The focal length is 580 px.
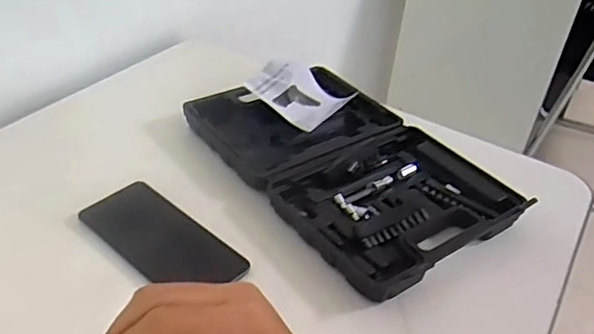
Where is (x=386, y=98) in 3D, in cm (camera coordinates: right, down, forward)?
(24.5, -18.6, 157.1)

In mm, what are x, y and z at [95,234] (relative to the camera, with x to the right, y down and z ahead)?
(-186, 62, 531)

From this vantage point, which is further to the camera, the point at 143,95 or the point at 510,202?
the point at 143,95

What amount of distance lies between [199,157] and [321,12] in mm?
875

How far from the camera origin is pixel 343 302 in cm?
49.8

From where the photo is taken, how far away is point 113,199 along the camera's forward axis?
56.3cm

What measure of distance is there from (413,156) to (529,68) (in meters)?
0.844

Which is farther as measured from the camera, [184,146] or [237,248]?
[184,146]

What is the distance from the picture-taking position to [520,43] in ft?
4.360

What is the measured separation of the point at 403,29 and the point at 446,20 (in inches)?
4.43

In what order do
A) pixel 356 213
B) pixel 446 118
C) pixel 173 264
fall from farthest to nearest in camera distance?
1. pixel 446 118
2. pixel 356 213
3. pixel 173 264

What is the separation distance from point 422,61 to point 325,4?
28.6cm

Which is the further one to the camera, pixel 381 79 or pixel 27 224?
pixel 381 79

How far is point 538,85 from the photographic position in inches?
53.34

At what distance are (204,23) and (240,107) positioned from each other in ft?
2.466

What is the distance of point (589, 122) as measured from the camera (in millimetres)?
2062

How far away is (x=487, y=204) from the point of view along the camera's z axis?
0.587 m

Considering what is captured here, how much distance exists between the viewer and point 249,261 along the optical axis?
51.9cm

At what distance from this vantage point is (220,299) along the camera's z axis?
0.967 ft

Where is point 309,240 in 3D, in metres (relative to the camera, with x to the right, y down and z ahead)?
(0.011, 0.069, 0.542)

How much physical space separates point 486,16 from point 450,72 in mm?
163

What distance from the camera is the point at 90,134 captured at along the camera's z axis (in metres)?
0.631

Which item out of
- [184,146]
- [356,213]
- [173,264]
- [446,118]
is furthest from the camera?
[446,118]
